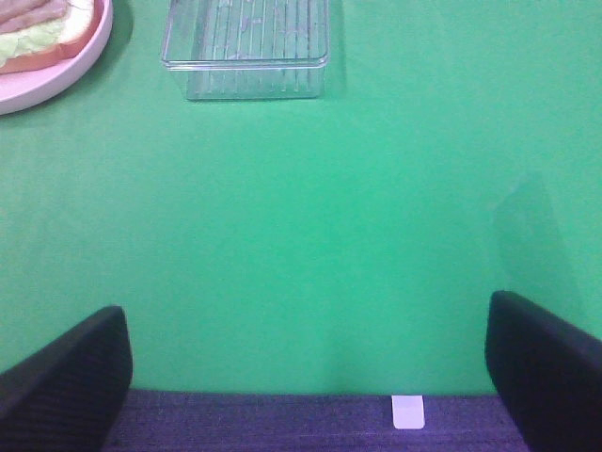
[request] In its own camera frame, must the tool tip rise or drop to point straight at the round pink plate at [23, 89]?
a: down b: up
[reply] b
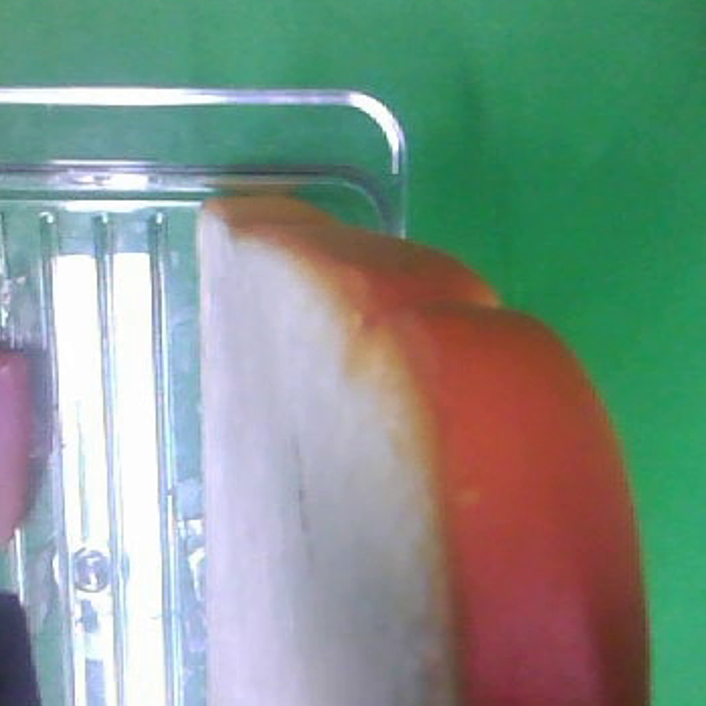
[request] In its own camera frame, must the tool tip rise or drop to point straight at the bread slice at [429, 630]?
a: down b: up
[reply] b
